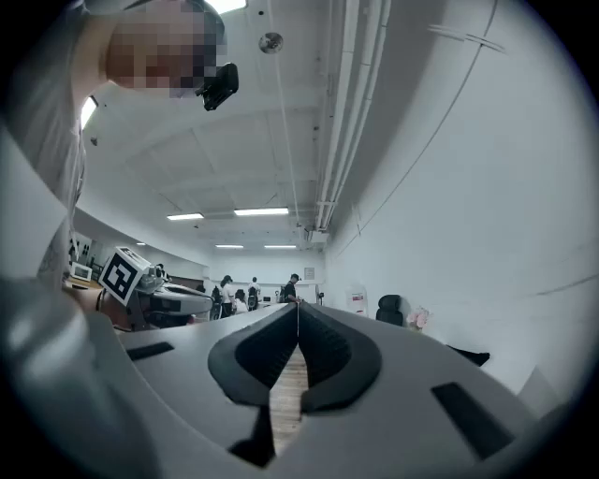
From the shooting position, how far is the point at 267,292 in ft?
16.50

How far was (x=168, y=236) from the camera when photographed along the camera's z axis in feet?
12.98

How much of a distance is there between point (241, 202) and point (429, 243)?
3.91 meters

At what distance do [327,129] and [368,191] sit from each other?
1082 millimetres

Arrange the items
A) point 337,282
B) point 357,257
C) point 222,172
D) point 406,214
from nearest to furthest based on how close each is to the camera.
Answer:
point 406,214
point 357,257
point 222,172
point 337,282

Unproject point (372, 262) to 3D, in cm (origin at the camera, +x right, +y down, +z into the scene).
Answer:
(97.1, 36.4, 174.4)

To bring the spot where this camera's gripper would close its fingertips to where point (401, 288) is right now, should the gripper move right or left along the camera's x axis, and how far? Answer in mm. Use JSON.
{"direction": "right", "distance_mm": 964}

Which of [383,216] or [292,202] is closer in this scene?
[383,216]

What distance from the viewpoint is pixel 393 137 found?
3.530ft

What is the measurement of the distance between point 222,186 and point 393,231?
3528 mm

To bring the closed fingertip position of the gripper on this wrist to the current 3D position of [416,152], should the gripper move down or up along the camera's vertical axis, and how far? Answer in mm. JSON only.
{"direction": "up", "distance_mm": 718}

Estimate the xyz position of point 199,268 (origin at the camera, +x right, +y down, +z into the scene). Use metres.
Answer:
(-4.306, 1.446, 5.198)

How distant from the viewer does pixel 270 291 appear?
5.04 metres

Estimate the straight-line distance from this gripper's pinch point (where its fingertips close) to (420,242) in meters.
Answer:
1.24

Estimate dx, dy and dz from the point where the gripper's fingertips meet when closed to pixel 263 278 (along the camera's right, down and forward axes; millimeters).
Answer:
(-1404, 1595, 5047)

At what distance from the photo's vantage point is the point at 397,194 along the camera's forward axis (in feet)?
3.85

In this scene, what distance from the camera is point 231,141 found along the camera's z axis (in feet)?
6.94

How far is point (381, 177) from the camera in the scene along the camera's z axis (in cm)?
143.7

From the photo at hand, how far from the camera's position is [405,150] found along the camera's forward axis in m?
0.95

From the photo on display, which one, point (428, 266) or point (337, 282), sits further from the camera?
point (337, 282)

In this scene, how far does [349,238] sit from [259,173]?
7.559 feet

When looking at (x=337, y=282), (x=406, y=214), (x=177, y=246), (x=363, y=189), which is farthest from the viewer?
(x=177, y=246)

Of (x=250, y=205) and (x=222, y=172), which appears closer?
(x=222, y=172)

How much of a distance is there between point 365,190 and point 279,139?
169.3cm

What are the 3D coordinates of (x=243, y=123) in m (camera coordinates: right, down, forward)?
(-0.917, -1.824, 1.834)

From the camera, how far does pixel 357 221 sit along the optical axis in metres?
2.24

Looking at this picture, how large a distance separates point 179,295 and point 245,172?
3167 millimetres
